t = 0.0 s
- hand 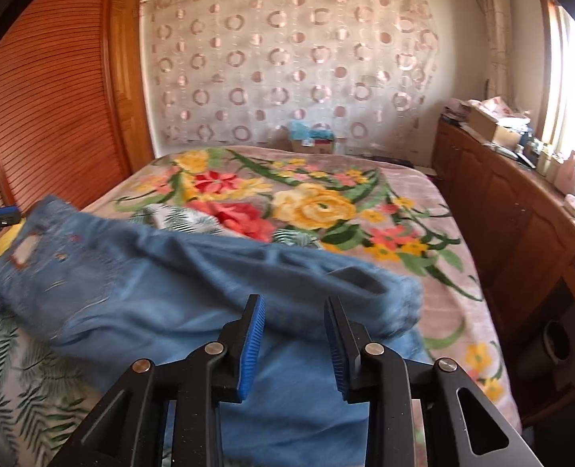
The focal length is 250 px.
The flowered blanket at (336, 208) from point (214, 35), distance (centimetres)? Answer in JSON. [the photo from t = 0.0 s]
{"result_cm": 161.5}
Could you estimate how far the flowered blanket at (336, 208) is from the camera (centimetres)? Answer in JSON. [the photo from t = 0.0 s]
{"result_cm": 86.0}
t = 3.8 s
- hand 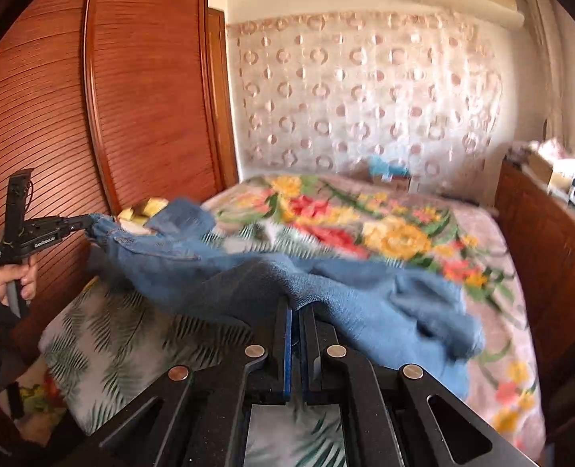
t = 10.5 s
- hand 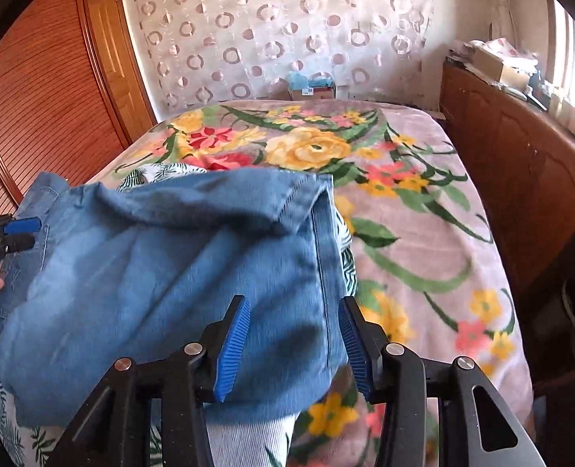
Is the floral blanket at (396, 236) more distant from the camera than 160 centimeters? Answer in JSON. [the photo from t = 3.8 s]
{"result": false}
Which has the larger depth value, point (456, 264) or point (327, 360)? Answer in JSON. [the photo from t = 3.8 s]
{"result": "point (456, 264)"}
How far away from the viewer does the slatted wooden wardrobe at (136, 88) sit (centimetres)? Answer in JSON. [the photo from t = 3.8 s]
{"result_cm": 74.5}
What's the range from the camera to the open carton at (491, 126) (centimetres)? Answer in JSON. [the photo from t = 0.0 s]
{"result_cm": 91.3}
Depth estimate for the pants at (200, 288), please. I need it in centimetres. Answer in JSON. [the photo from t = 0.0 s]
{"result_cm": 24.3}
